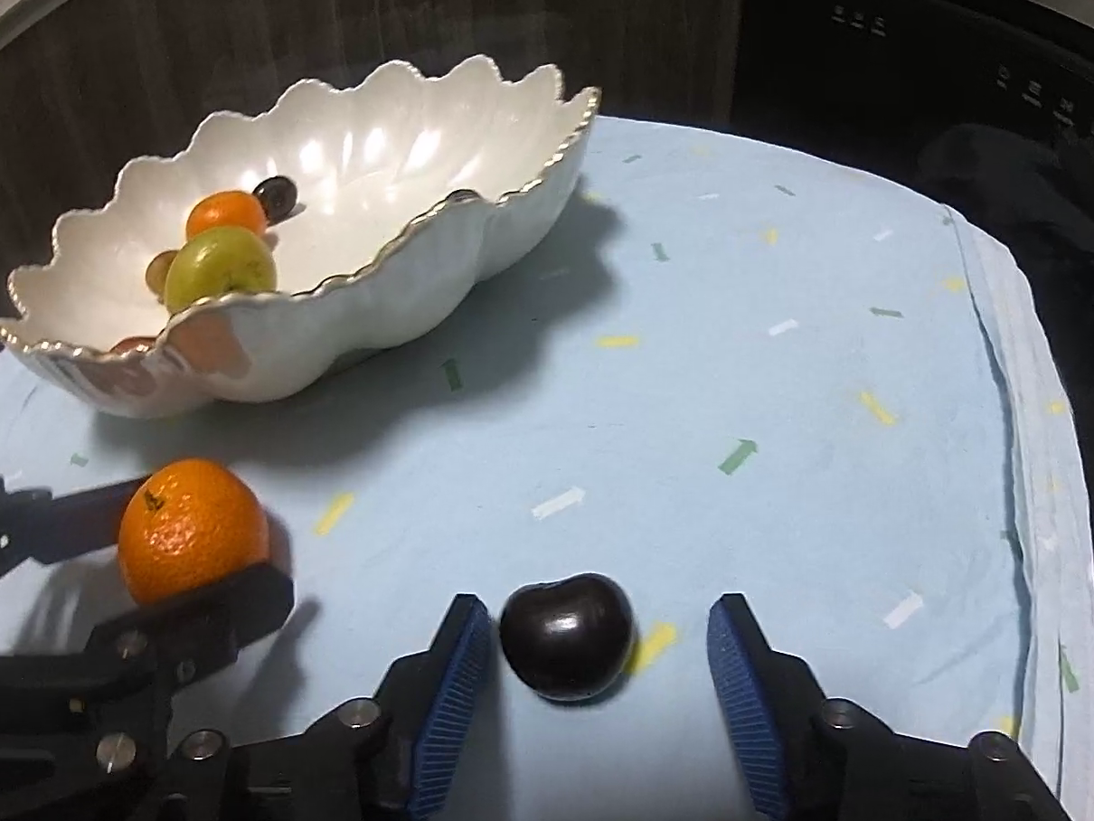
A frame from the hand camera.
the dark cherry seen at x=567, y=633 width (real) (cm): 2.8
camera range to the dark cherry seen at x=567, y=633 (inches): 4.1
